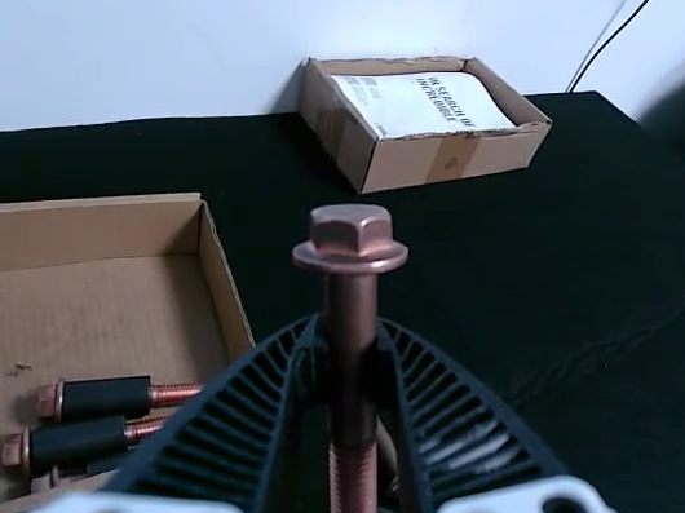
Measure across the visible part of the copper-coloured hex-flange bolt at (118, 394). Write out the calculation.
Real size: about 1.5 cm
Edges: (118, 378), (119, 414)
Size in the image = sqrt((119 - 118)^2 + (414 - 378)^2) = 36 px
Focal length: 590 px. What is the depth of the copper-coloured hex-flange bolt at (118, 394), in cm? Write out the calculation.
Distance = focal length * real size / size in the image = 590 * 1.5 / 36 = 24.6 cm
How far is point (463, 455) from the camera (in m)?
0.084
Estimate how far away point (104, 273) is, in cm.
31.2
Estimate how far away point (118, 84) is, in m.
0.394
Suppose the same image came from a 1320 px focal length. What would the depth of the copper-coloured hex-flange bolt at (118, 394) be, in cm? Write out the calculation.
Distance = focal length * real size / size in the image = 1320 * 1.5 / 36 = 55.0 cm
